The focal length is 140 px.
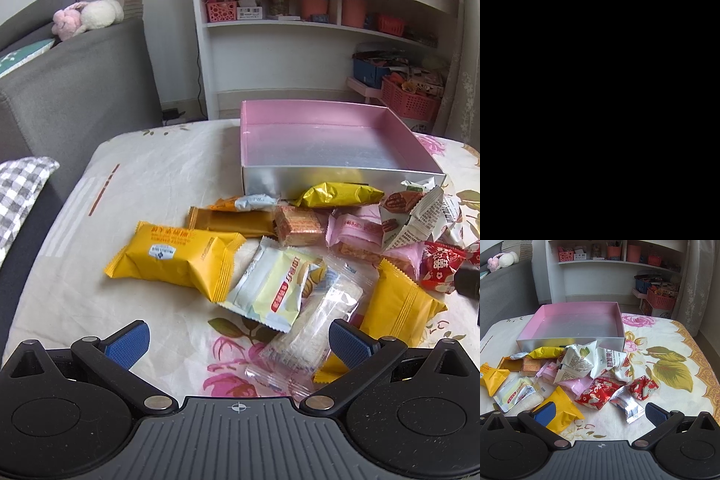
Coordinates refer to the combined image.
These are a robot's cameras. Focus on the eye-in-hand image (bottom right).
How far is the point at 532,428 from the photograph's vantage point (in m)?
0.063

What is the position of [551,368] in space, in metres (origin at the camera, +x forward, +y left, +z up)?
(0.245, 0.091, -0.015)

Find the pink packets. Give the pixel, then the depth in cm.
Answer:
(579, 386), 22.8 cm

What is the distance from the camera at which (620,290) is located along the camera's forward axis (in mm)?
1165

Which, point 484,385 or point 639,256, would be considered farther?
point 639,256

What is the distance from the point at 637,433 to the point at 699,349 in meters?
0.328

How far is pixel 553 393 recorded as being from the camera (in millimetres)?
213

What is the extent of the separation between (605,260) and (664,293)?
1.543ft

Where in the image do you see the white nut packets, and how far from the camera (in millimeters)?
(576, 364), 199 millimeters

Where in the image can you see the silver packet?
(628, 406)

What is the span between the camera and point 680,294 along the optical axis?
26.78 inches

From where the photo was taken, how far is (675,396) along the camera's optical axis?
0.234 metres

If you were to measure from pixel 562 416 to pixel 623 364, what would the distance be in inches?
5.60

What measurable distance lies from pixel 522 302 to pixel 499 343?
62.8 cm

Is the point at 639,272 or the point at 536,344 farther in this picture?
the point at 639,272

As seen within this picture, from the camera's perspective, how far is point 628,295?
46.62 inches

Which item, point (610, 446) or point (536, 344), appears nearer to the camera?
point (610, 446)

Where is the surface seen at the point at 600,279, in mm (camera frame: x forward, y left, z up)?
(1071, -3, 719)

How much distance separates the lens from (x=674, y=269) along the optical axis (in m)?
0.797

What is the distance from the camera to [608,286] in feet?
3.697
